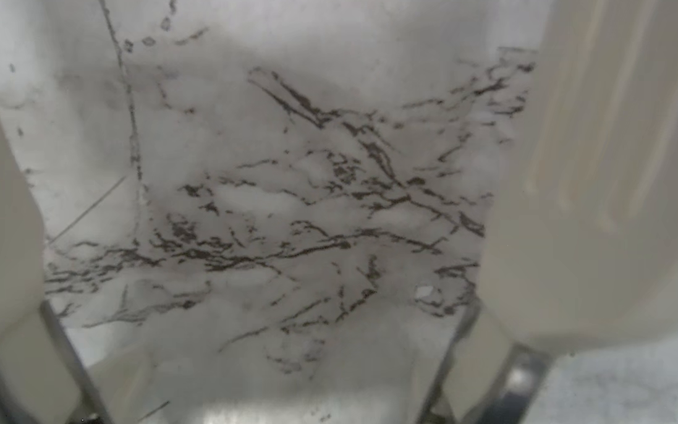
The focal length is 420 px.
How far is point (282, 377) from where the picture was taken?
About 105 millimeters.
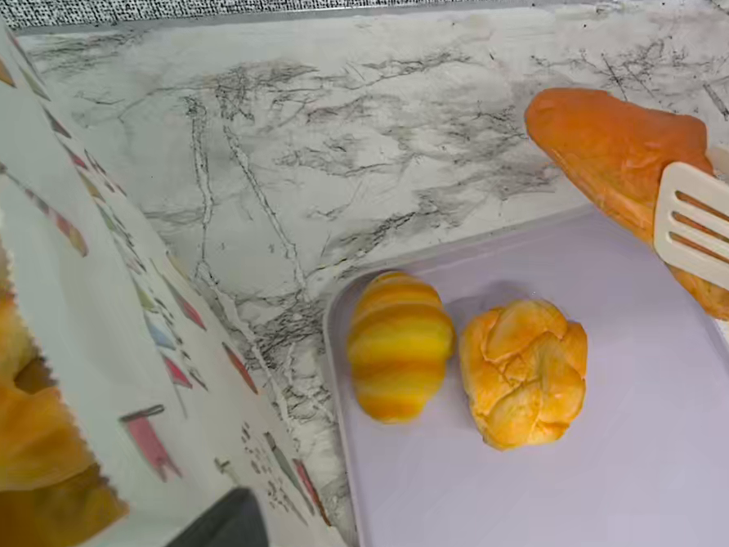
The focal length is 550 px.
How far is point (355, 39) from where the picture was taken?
About 527 millimeters.
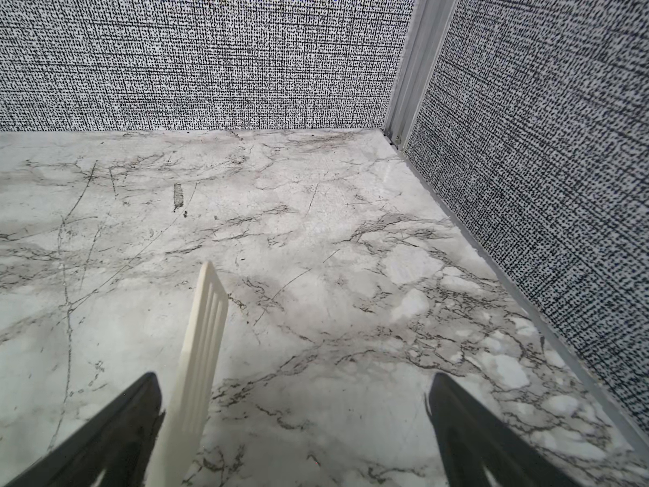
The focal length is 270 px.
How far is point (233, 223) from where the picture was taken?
About 256 millimeters.
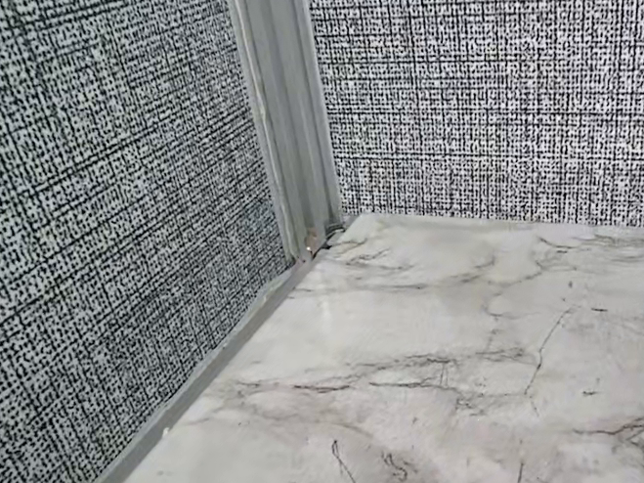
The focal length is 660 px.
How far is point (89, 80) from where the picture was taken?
About 406 millimeters.
